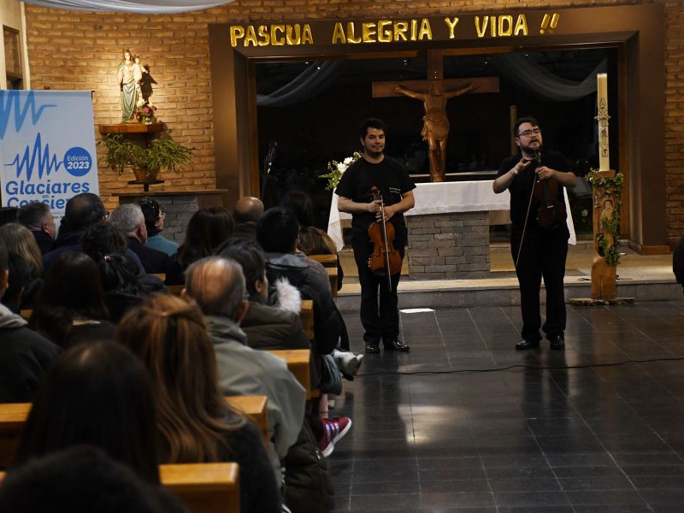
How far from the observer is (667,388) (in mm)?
6043

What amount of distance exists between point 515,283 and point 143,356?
780 cm

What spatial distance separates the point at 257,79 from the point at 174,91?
1.18 m

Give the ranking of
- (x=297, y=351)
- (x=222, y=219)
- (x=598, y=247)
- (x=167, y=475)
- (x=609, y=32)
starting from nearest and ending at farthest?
(x=167, y=475) → (x=297, y=351) → (x=222, y=219) → (x=598, y=247) → (x=609, y=32)

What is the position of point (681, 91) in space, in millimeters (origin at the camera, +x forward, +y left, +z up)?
(12582, -4118, 1994)

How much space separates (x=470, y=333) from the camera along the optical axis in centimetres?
812

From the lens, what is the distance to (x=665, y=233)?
40.9 feet

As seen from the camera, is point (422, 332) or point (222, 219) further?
point (422, 332)

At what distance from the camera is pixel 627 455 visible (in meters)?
4.74

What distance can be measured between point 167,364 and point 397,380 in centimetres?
446

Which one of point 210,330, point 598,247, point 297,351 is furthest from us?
point 598,247

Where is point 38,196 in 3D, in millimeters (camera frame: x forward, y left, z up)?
(7759, 2256, 447)

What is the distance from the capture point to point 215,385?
7.30 ft

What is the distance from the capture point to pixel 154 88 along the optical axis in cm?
1279

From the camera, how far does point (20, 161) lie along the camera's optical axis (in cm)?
776

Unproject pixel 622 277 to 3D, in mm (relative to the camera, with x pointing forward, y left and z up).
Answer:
(9948, -2690, -201)

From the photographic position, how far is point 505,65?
521 inches

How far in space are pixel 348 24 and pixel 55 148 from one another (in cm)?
559

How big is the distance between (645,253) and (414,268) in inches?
141

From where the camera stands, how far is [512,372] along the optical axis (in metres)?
6.61

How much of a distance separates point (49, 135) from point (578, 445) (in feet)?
15.7

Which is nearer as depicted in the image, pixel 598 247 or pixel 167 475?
pixel 167 475

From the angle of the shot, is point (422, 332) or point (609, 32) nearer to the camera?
point (422, 332)
